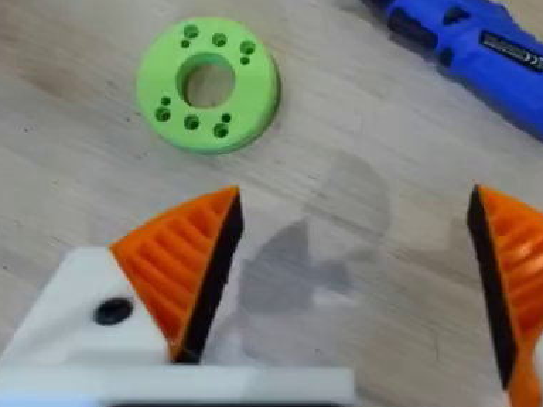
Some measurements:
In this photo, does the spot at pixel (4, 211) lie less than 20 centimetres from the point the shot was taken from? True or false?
False
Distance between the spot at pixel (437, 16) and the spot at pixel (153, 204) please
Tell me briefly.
approx 21.8 centimetres
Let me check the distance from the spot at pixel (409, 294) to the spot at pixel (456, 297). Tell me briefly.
Best guess: 3.0 centimetres.
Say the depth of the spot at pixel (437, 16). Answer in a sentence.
It's 30.8 centimetres away.
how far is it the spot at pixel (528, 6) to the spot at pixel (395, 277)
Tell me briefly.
Approximately 21.2 centimetres.
